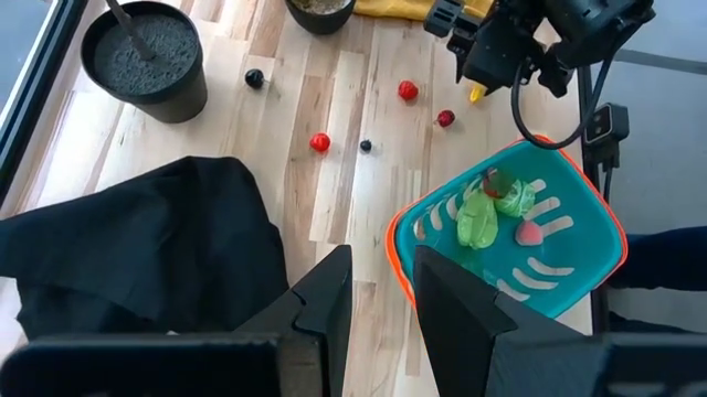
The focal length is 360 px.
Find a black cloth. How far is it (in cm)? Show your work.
Location: (150, 257)
Edge pixels: (22, 308), (269, 223)
Size in the image = sqrt((269 - 22)^2 + (308 - 223)^2) = 261 px
Real size ≈ 27.3 cm
Distance = focal length * real size / size in the image = 360 * 27.3 / 261 = 37.7 cm
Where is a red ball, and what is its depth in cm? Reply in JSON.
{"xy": [320, 142], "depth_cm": 45.4}
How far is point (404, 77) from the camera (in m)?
0.511
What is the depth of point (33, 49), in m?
0.466
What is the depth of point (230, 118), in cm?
47.1
